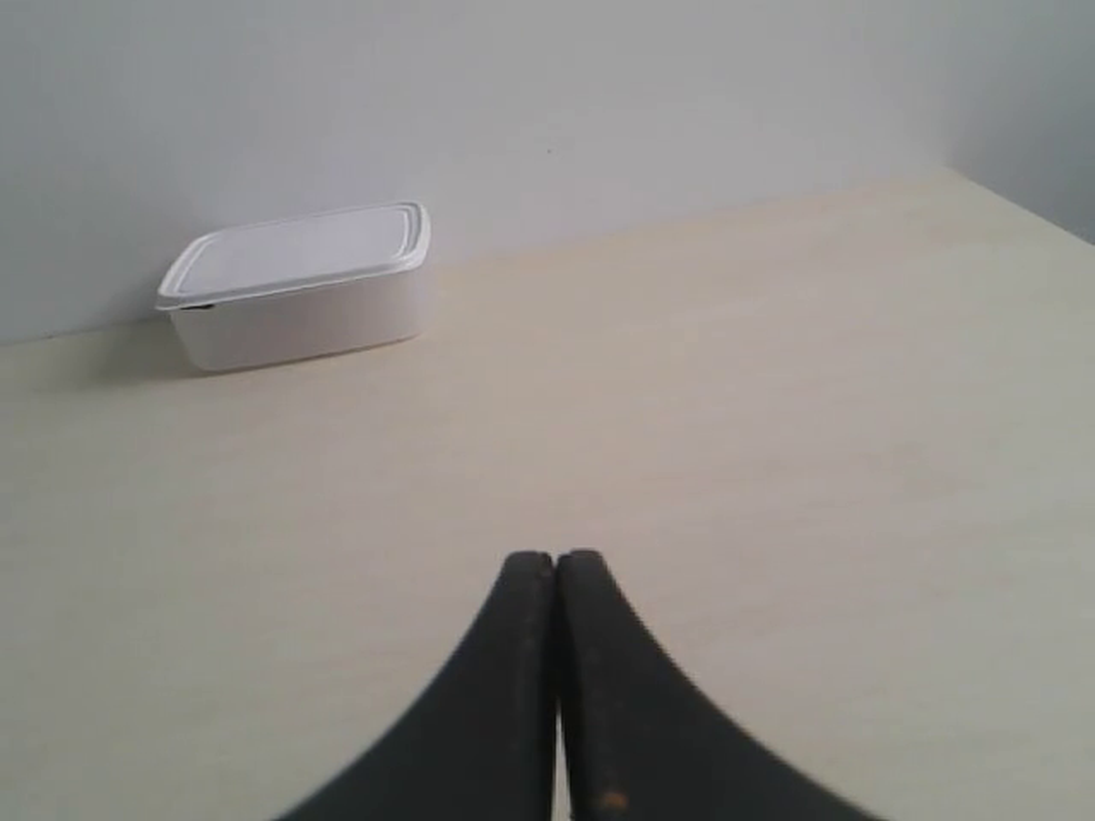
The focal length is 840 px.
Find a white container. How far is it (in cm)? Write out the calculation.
Pixel: (325, 283)
Edge pixels: (162, 311), (422, 267)
Apparent span = √((422 - 162)² + (311 - 267)²) = 264 px
True span ≈ 18.1 cm
Distance from the camera = focal length × true span / apparent span = 840 × 18.1 / 264 = 57.6 cm
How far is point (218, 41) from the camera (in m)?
0.608
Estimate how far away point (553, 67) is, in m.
0.648
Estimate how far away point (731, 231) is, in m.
0.704
